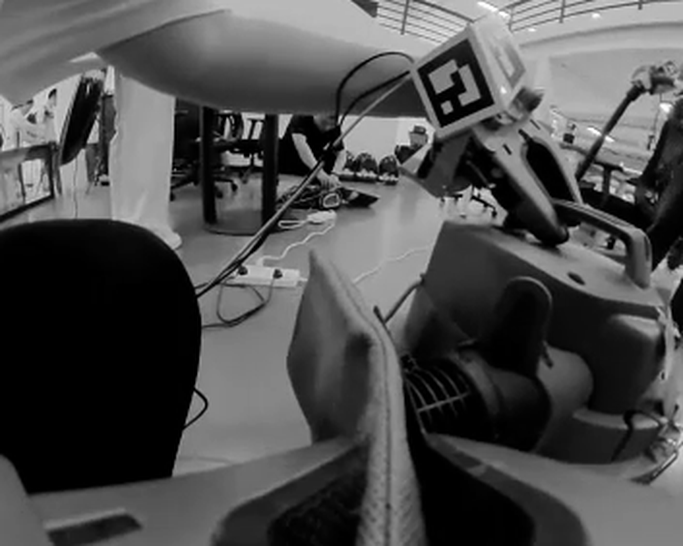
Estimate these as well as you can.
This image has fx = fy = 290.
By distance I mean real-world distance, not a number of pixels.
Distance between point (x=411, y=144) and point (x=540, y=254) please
713.5 cm
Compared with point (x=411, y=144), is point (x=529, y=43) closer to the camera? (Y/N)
Y
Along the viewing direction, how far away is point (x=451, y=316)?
20.2 cm
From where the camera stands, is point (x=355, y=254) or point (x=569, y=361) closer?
Point (x=569, y=361)
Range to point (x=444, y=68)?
18.7 cm
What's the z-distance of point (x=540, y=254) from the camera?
17.0 cm
